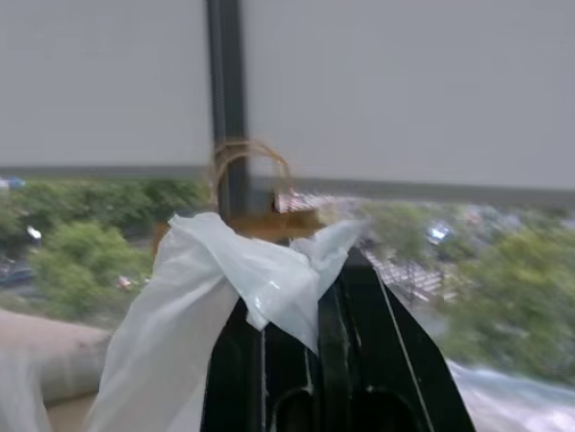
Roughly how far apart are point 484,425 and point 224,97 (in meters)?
0.567

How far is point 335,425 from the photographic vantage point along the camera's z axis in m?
0.064

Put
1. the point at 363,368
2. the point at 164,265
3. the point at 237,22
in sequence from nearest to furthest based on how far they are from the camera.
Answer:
the point at 363,368
the point at 164,265
the point at 237,22

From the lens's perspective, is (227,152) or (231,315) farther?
(227,152)

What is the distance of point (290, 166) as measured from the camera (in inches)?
28.03

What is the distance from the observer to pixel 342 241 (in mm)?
85

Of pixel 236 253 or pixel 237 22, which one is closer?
pixel 236 253

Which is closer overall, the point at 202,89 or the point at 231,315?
the point at 231,315

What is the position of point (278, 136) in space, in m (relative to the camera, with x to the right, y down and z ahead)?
(-0.015, -0.125, 0.704)

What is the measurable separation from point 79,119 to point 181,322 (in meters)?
0.831

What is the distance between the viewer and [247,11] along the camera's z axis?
0.686 m

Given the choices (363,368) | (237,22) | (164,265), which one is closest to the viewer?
(363,368)

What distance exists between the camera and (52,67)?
2.638 ft

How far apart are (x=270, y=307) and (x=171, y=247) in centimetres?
4.1

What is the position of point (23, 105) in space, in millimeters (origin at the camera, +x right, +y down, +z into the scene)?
(-519, -217, 836)

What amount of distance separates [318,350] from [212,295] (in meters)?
0.039

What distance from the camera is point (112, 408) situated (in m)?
0.121

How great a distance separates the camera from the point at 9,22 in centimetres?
79.6

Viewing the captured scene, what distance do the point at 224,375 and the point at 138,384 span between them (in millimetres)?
67

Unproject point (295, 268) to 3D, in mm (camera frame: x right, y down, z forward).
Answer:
(1, 9, 78)

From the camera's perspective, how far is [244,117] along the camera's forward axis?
0.733m

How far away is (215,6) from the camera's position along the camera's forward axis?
2.262 ft
